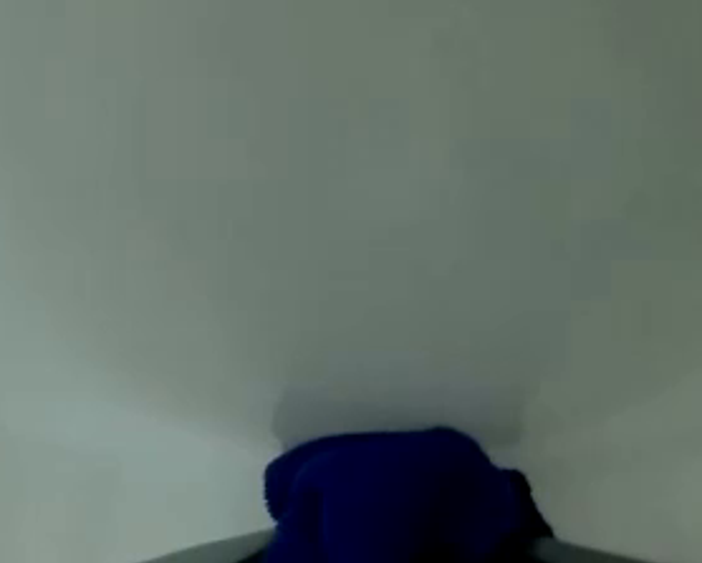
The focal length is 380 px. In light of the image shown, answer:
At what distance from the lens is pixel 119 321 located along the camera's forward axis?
93 millimetres

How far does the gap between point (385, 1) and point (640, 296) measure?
10.4 cm

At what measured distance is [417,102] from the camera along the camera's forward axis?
0.087 m

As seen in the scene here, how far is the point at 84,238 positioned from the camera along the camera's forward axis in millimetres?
90

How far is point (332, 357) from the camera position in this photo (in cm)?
9.5

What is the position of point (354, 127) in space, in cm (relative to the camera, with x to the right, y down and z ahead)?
(0.1, -3.6, 8.8)

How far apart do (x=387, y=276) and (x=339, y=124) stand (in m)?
0.038

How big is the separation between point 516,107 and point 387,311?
2.38 inches

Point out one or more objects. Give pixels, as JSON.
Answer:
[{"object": "white inner wall", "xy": [316, 74]}]

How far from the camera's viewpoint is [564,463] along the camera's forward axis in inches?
3.90

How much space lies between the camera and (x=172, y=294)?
0.091 metres

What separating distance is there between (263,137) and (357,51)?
0.098 feet

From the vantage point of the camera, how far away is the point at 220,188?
8.8 cm

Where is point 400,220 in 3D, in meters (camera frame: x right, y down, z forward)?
(0.012, -0.015, 0.091)

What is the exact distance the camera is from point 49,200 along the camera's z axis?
88 mm
